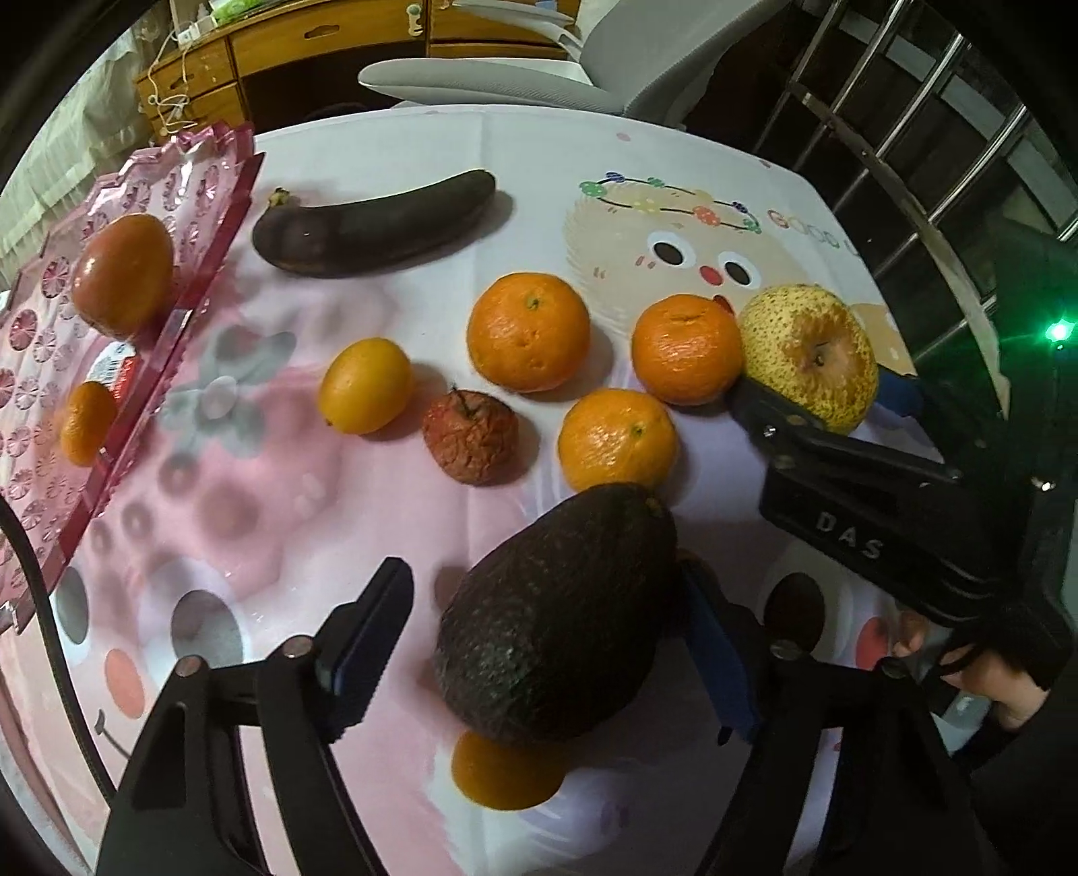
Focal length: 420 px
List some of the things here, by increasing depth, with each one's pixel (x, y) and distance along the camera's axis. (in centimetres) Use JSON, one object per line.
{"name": "dark green avocado", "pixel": [557, 629], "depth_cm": 8.6}
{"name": "orange citrus fruit", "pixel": [494, 775], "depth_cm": 9.5}
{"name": "orange citrus fruit", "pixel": [609, 435], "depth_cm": 12.6}
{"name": "wrinkled red fruit", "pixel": [471, 435], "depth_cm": 12.7}
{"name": "orange citrus fruit", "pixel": [368, 384], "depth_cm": 12.9}
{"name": "orange citrus fruit", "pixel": [527, 332], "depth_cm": 13.5}
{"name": "orange citrus fruit", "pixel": [686, 350], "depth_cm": 14.0}
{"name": "dark purple eggplant", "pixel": [352, 238], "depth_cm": 15.2}

